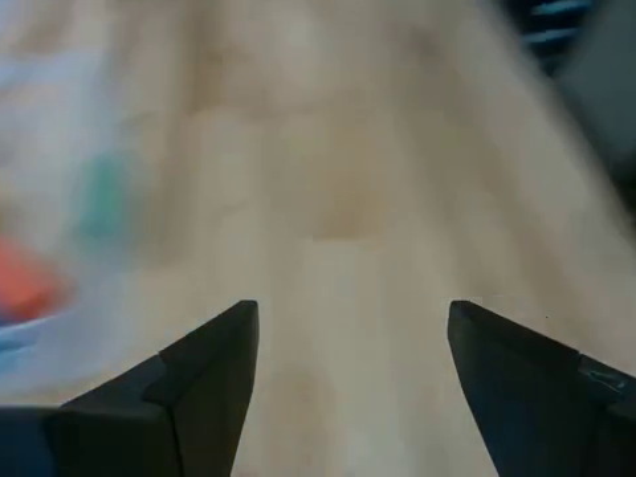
- Tell me which of the spot at x=184, y=305 and the spot at x=252, y=195 sits nearer to the lens.
- The spot at x=184, y=305
- What depth would a depth sensor at the camera report for the spot at x=270, y=298?
- 26.8 centimeters
- In this picture, how far from the camera is the spot at x=578, y=375?
- 6.6 centimeters
- Is the spot at x=506, y=31 nearer to the point the photo was taken from than the spot at x=15, y=369?
- No
- depth of the spot at x=380, y=441
- 22.4 centimeters
